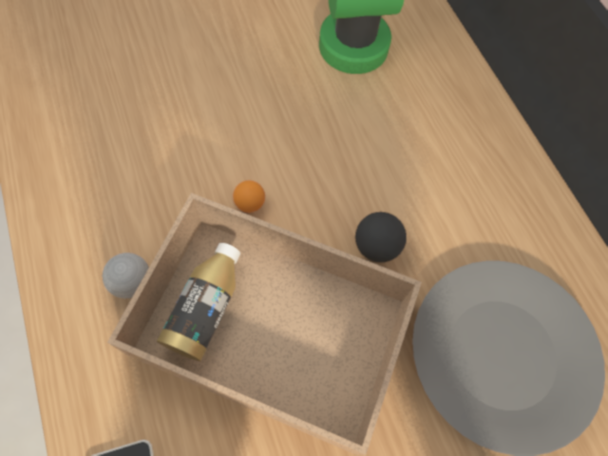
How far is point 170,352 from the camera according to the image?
63.2 cm

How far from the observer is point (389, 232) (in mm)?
640

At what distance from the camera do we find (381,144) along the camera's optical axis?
0.769 m

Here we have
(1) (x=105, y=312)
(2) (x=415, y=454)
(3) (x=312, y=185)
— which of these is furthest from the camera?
(3) (x=312, y=185)

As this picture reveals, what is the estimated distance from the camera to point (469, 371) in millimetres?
636

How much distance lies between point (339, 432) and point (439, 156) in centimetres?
41.3

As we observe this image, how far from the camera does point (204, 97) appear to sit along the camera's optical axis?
791 mm

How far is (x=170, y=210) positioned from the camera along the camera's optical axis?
71.2cm

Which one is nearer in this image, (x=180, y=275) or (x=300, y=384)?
(x=300, y=384)

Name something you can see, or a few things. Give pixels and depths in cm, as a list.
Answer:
- ball [380,237]: 64.0 cm
- bottle [201,305]: 60.1 cm
- plate [508,358]: 64.5 cm

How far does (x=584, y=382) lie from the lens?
0.626m

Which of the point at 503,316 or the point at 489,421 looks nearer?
the point at 489,421

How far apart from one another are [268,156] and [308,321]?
25.1 cm

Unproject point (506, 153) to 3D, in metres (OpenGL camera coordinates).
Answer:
(0.303, 0.111, -0.772)

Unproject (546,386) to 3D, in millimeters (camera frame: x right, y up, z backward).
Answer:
(297, -194, -633)

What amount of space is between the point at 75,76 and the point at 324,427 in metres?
0.630

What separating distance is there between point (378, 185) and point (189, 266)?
0.287 meters

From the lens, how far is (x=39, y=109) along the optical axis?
0.770m
